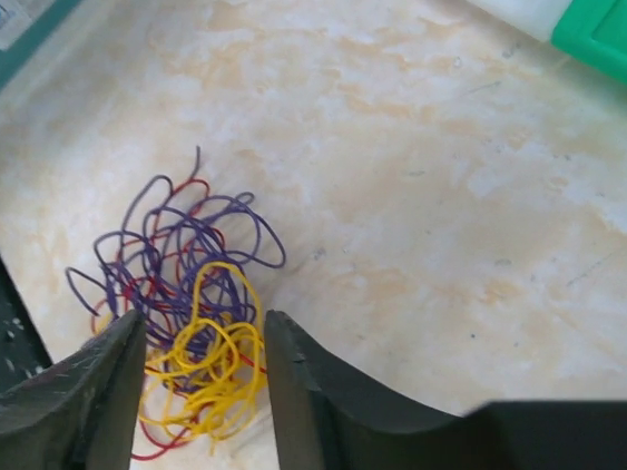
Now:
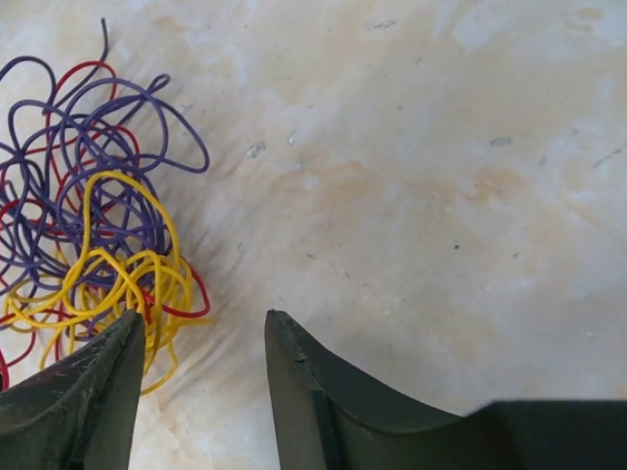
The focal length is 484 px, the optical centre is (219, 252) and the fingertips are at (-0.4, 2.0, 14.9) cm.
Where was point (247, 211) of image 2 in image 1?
[310, 299]
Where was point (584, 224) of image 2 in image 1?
[564, 324]
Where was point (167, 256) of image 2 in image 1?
[252, 329]
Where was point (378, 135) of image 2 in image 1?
[412, 250]
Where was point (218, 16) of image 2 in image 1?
[290, 153]
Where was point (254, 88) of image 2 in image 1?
[317, 208]
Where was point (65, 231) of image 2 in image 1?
[171, 305]
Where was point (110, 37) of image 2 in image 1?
[201, 159]
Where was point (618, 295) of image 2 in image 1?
[592, 377]
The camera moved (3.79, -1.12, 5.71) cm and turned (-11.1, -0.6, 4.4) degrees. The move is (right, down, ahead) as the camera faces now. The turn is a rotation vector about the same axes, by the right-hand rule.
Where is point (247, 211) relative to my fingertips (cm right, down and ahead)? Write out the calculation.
In image 1: (310, 299)
Lens distortion: small
Without the rotation = (310, 299) rotated by (11.1, 0.6, -4.4) degrees = (315, 198)
Parallax in x = 315 - 247 = 68 px
Pixels from centre = 315 - 219 = 96 px
Depth = (focal length * move right - pixels from centre * move ahead) / parallax = (484 * 3.79 - 96 * 5.71) / 68 = (1834.36 - 548.16) / 68 = 1286.2 / 68 = 18.9 cm
Right of the camera = (x - centre x) * depth / focal length = (247 - 219) * 18.9 / 484 = 1.1 cm
Down from the camera = (y - centre y) * depth / focal length = (211 - 252) * 18.9 / 484 = -1.6 cm
From the fingertips = (right, down, depth) - fingertips = (1.1, -1.6, 18.9) - (-0.4, 2.0, 14.9) = (1.5, -3.6, 4.0) cm
Between the fingers? no
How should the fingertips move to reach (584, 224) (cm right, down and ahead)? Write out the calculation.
In image 1: (564, 324)
Lens distortion: small, but there's too little parallax to triangulate reliably
Depth by eye ~ 14.1 cm
Right of the camera ~ 10.8 cm
Down from the camera ~ -0.8 cm
From the fingertips = (right, down, depth) - fingertips = (10.8, -0.8, 14.1) - (-0.4, 2.0, 14.9) = (11.2, -2.8, -0.8) cm
Between the fingers? no
